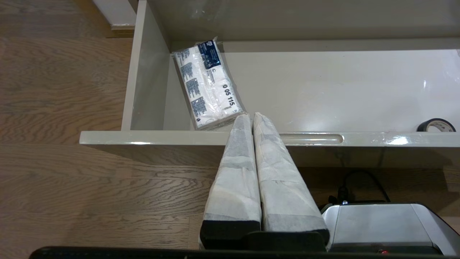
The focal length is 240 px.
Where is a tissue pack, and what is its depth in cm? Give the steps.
Position in the image: (208, 85)
Edges: (194, 46), (222, 126)
Span in pixels = sqrt((222 - 194)**2 + (126 - 46)**2) = 85 px
Real span ~ 19.5 cm
Depth = focal length * real span / span in pixels = 240 * 19.5 / 85 = 55.1 cm
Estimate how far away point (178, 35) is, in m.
0.554
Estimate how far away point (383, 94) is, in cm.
52.6
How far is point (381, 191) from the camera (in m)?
0.841
